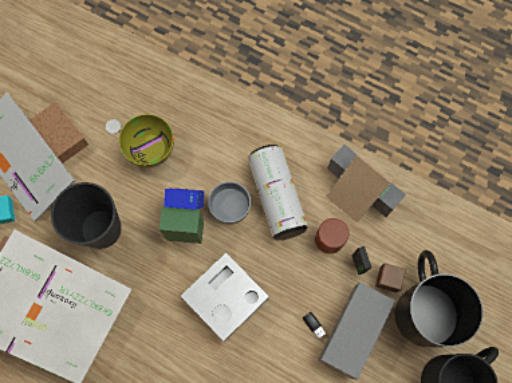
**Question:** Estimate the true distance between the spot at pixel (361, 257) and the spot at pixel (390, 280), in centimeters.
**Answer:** 5.7 cm

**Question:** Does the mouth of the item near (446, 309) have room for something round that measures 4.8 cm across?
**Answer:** yes

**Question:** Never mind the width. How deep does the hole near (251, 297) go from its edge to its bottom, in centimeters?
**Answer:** 1.9 cm

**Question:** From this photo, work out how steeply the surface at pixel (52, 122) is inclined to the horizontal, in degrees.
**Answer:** 0°

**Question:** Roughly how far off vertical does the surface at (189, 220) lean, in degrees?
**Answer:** 90°

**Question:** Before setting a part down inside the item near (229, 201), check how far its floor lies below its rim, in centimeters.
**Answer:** 2.2 cm

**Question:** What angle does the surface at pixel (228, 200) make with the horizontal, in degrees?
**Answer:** 0°

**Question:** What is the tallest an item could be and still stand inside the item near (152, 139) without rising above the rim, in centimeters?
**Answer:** 3.6 cm

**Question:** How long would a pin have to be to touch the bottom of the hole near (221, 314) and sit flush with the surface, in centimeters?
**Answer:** 0.7 cm

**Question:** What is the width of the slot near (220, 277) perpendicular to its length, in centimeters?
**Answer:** 1.5 cm

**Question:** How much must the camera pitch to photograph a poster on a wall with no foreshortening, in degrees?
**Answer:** 73°

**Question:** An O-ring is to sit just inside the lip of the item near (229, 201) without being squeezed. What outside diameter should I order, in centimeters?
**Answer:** 5.9 cm

